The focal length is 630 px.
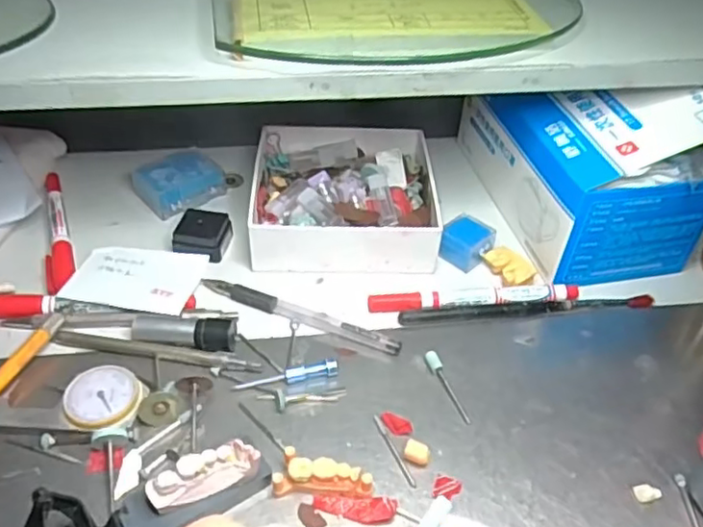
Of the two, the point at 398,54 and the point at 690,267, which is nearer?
the point at 398,54

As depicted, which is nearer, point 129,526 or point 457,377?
point 129,526

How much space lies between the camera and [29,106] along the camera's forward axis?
323 millimetres

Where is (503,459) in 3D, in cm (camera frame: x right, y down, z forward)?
(7.8, 10.0, 32.2)

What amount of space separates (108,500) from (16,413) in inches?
2.95

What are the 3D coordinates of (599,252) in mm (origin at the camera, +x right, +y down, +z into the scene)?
(158, -7, 404)

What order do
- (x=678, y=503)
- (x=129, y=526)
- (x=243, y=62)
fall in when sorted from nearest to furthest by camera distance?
(x=129, y=526) → (x=678, y=503) → (x=243, y=62)

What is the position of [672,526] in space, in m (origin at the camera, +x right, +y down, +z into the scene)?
(0.152, 0.125, 0.300)

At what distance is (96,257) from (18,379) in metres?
0.099

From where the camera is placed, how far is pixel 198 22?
36.8cm

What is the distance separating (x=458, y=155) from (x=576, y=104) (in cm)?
13.0

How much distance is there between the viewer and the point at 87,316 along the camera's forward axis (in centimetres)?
37.7

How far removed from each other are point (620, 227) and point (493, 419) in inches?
5.91

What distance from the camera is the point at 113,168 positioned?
502 millimetres

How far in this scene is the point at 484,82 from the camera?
357mm

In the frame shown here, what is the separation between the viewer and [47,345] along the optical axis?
36.1cm

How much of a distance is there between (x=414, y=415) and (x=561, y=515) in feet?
0.280

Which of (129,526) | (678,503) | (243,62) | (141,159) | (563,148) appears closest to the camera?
(129,526)

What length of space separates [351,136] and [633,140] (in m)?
0.206

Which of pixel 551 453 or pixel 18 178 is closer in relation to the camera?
pixel 551 453

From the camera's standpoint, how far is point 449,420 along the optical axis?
13.29 inches

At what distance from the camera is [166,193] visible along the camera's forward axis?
0.450m

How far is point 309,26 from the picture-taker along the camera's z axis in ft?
1.162
